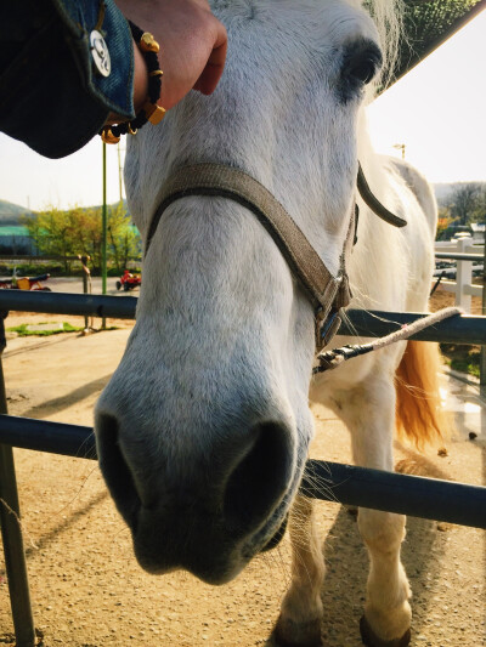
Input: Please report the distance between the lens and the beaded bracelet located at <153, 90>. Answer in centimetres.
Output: 43.1 centimetres.
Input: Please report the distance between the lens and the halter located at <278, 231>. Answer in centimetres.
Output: 49.2 centimetres.
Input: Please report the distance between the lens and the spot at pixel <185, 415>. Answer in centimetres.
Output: 41.9 centimetres.
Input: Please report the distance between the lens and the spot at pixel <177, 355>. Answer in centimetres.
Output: 43.1 centimetres.
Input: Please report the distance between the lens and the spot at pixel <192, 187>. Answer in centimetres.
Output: 48.4 centimetres.
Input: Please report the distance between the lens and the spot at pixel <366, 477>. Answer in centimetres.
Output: 53.1 centimetres.
